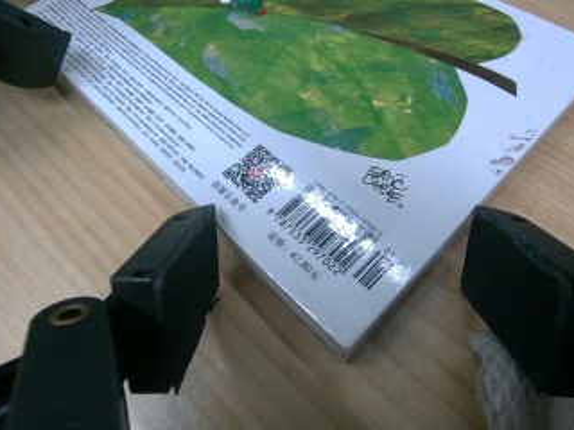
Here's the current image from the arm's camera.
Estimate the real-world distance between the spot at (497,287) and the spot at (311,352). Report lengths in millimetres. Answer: 47
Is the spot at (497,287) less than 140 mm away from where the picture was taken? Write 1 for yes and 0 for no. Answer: 1
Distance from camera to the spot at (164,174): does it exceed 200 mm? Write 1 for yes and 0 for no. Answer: 0
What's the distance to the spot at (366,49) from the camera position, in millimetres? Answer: 117
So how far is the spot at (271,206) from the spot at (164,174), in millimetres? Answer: 32
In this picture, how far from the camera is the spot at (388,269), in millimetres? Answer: 83
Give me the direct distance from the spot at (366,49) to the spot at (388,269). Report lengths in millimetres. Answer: 71
